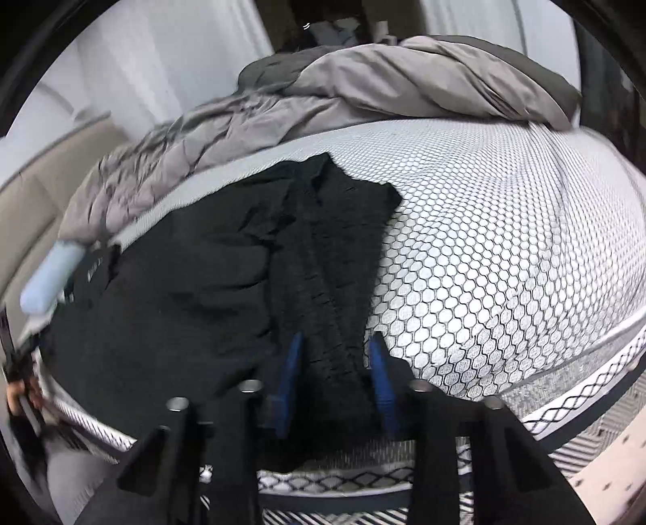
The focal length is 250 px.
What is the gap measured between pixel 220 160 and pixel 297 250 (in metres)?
0.71

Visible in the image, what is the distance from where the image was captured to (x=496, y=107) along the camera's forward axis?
13.17 inches

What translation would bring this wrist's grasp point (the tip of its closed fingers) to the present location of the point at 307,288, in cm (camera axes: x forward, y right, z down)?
(3.5, -1.8, -3.0)

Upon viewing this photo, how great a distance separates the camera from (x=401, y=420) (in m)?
0.07

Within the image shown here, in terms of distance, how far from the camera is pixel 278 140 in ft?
2.04

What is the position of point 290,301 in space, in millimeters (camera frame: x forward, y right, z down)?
(163, -28, 15)

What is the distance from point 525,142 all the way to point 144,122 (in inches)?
103.83

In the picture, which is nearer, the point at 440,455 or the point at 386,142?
the point at 440,455

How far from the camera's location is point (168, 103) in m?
1.41

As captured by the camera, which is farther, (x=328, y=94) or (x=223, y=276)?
(x=328, y=94)

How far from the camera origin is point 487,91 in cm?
31.5

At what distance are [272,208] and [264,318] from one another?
0.408 ft

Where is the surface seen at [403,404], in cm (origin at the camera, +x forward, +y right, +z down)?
(7.3, 2.3, 4.1)

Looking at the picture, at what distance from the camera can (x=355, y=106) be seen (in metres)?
0.53

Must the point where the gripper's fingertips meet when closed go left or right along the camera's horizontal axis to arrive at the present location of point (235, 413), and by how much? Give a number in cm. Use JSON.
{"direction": "left", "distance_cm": 3.1}

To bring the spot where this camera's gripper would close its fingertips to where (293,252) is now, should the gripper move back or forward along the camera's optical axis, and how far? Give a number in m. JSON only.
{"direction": "forward", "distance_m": 0.060}

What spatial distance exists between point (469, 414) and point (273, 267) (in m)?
0.16

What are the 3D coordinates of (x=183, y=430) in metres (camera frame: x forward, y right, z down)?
(0.055, -0.045, 0.045)

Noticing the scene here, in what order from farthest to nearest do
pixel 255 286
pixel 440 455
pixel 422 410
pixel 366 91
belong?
pixel 366 91 > pixel 255 286 > pixel 422 410 > pixel 440 455

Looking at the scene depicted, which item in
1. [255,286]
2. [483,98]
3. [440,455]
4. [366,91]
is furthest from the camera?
[366,91]

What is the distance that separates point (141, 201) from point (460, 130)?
3.272 feet

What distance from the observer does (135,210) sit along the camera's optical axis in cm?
69.6

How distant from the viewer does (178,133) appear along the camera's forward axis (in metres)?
0.79

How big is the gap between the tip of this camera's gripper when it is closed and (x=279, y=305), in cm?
5.5

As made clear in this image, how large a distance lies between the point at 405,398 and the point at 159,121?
2513 millimetres

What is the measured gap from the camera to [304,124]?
0.59m

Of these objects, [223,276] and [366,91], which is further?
[366,91]
